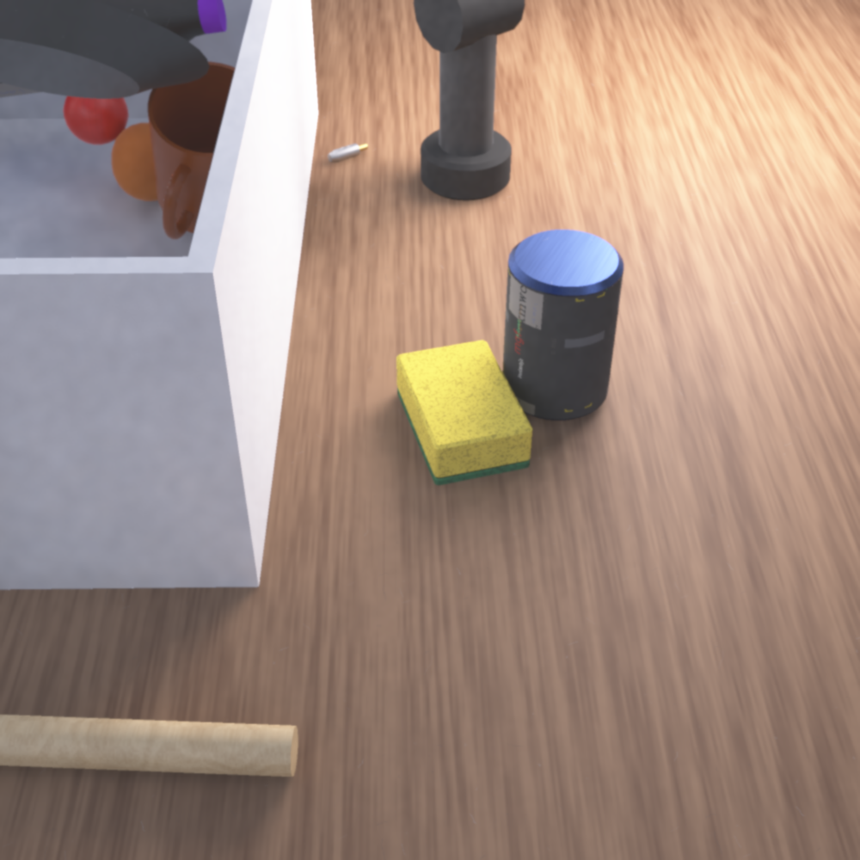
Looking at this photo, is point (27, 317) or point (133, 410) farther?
point (133, 410)

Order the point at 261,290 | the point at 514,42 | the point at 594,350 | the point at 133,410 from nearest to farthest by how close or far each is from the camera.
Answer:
the point at 133,410, the point at 261,290, the point at 594,350, the point at 514,42

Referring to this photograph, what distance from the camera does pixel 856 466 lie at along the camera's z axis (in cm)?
77.1

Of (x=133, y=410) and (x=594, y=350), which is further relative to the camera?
(x=594, y=350)

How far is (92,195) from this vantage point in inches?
40.26

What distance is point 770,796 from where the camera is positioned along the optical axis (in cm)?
59.1

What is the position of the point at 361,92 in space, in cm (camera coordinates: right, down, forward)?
(-6.8, -33.5, 117.7)

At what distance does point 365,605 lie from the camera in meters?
0.68

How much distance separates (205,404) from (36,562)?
161 millimetres

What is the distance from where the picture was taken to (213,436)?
2.021 ft

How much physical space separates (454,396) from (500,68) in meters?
0.57

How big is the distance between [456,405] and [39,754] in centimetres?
32.7

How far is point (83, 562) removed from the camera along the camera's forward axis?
67.9cm

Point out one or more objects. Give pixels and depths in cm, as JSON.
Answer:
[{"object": "plug", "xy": [347, 152], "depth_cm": 106.8}, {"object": "sponge", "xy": [463, 412], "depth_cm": 76.0}]

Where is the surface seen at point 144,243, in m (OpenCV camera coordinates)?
(-0.232, -0.152, 0.965)

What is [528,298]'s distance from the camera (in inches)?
29.35

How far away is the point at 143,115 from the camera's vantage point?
1.13 meters

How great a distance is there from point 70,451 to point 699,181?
645 mm
